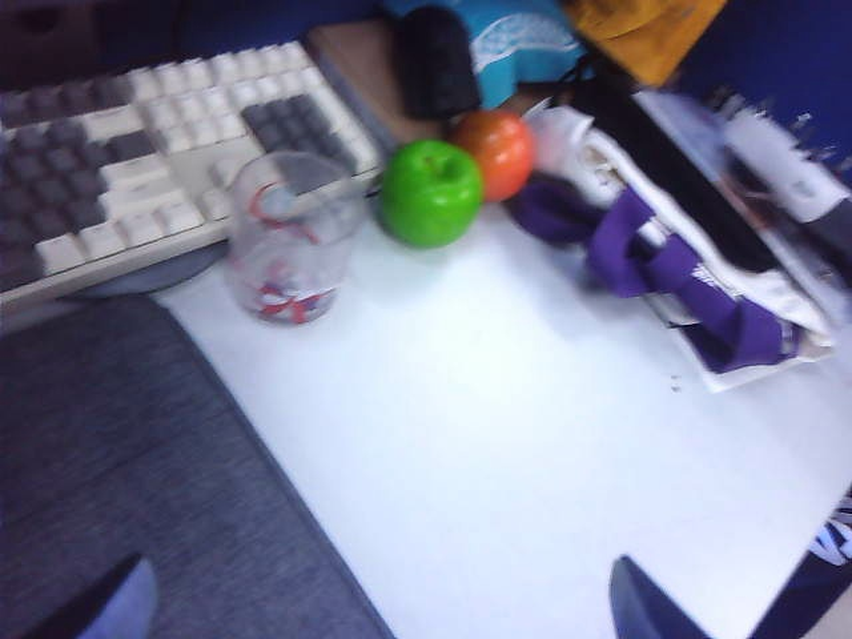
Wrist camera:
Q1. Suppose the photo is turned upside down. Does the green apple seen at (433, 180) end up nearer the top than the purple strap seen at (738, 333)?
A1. No

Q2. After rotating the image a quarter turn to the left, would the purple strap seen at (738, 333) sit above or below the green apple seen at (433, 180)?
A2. Above

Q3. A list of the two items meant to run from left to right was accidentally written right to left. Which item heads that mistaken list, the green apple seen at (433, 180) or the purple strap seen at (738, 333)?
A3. The purple strap

